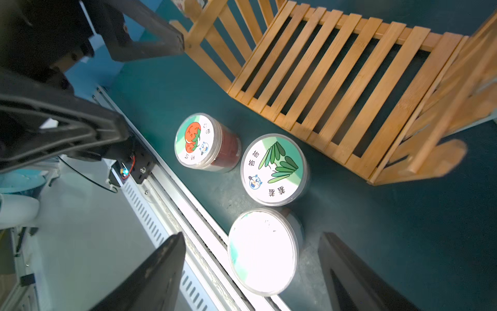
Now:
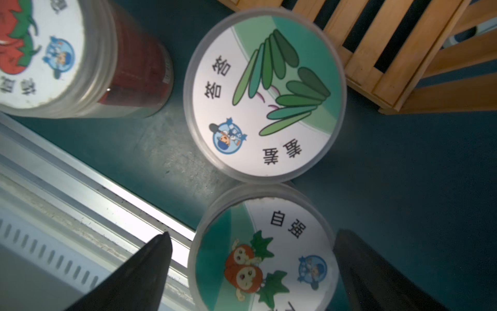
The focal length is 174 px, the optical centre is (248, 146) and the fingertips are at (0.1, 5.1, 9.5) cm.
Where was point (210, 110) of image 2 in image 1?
[249, 170]
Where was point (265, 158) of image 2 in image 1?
[269, 193]
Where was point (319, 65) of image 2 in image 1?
[293, 155]
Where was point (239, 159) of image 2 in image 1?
[258, 192]
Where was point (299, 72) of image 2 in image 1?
[285, 158]
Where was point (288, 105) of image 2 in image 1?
[280, 171]
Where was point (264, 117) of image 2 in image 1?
[270, 175]
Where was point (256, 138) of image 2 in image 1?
[266, 184]
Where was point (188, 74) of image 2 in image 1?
[244, 156]
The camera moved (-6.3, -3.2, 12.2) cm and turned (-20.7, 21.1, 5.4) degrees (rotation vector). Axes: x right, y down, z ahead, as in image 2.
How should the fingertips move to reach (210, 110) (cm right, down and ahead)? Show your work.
Match in image 1: (249, 170)
Lens distortion: small
Corrected for the turn = (249, 170) rotated by (20.7, -21.1, -5.4) degrees = (180, 108)
Shift in x = 180 - 210 = -30 px
Pixels from centre = 180 - 248 = -68 px
Depth = (focal length * move right - pixels from centre * move ahead) / shift = (174 * (-6.3) - (-68) * 12.2) / (-30) = (-1096.2 - (-829.6)) / (-30) = -266.6 / (-30) = 8.9 cm
Right of the camera ~ -1.9 cm
Down from the camera ~ -1.7 cm
From the fingertips = (right, down, depth) - fingertips = (-1.9, -1.7, 8.9) - (0.1, 5.1, 9.5) = (-2.0, -6.8, -0.6) cm
Between the fingers? no
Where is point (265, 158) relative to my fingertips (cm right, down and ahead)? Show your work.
Match in image 1: (269, 193)
Lens distortion: small
Corrected for the turn = (269, 193) rotated by (20.7, -21.1, -5.4) degrees = (205, 130)
Shift in x = 205 - 265 = -60 px
Pixels from centre = 205 - 248 = -43 px
Depth = (focal length * move right - pixels from centre * move ahead) / shift = (174 * (-6.3) - (-43) * 12.2) / (-60) = (-1096.2 - (-524.6)) / (-60) = -571.6 / (-60) = 9.5 cm
Right of the camera = (x - centre x) * depth / focal length = (265 - 248) * 9.5 / 174 = 0.9 cm
Down from the camera = (y - centre y) * depth / focal length = (158 - 146) * 9.5 / 174 = 0.7 cm
From the fingertips = (right, down, depth) - fingertips = (0.9, 0.7, 9.5) - (0.1, 5.1, 9.5) = (0.8, -4.4, 0.0) cm
Between the fingers? no
